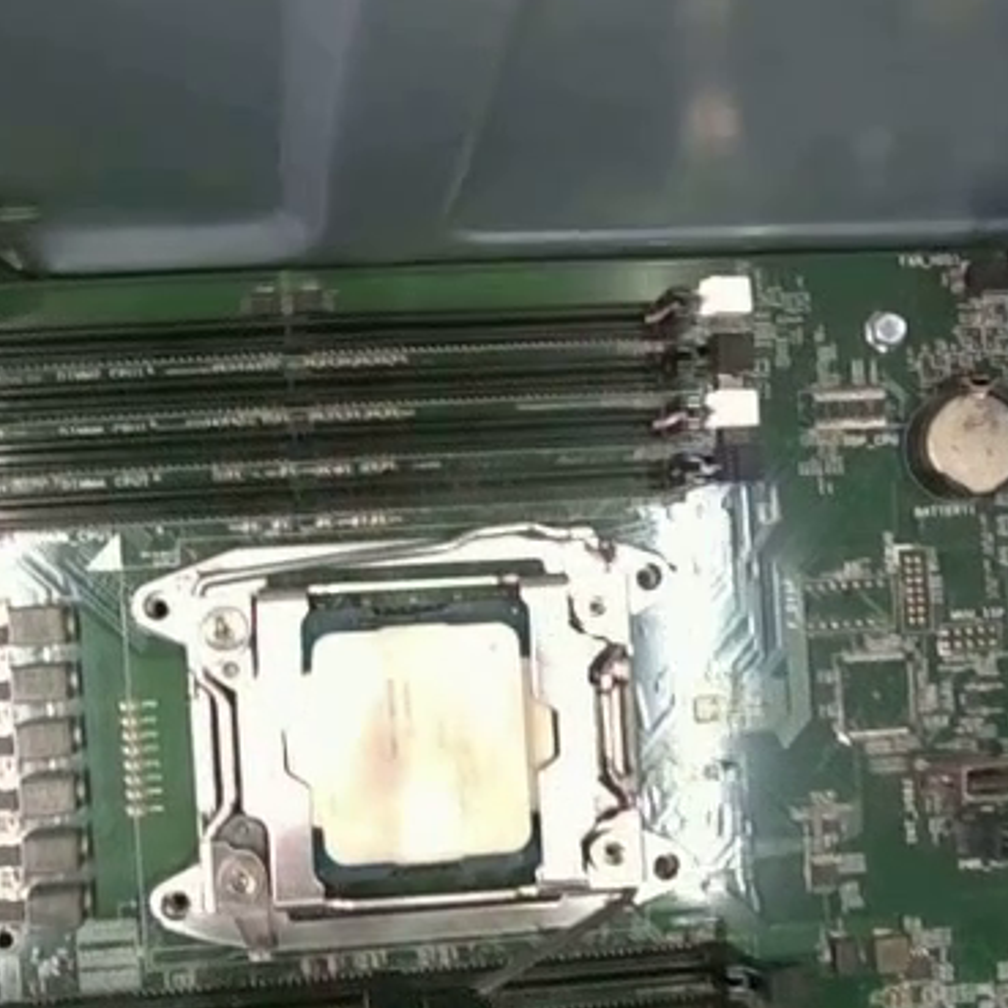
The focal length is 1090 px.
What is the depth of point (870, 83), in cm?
15.1
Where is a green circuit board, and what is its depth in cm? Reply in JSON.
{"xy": [856, 640], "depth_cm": 21.4}
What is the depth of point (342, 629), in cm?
20.0
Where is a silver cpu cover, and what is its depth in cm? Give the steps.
Position in the image: (419, 722)
Edges: (195, 754), (639, 722)
Size in pixels = √((639 − 195)² + (754 − 722)²) = 445 px
Actual size ≈ 8.3 cm
Distance from the camera = focal length × actual size / size in pixels = 1090 × 8.3 / 445 = 20.3 cm
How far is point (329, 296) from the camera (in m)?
0.21
